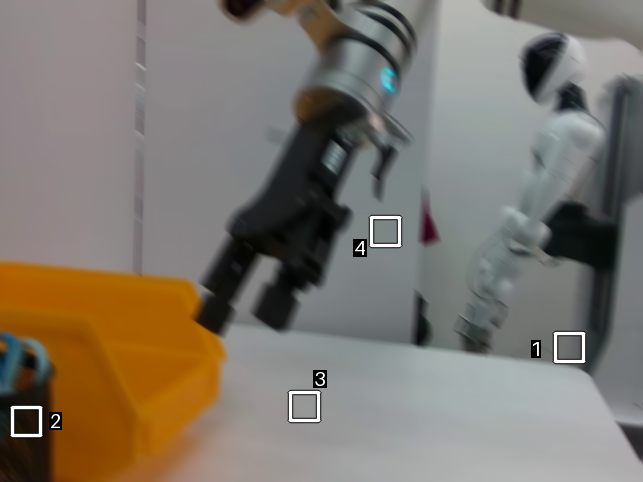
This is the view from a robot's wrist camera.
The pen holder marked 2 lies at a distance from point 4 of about 570 millimetres.
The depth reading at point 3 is 566 millimetres.
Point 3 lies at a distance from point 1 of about 1832 millimetres.
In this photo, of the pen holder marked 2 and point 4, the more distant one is point 4.
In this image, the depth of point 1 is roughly 2151 millimetres.
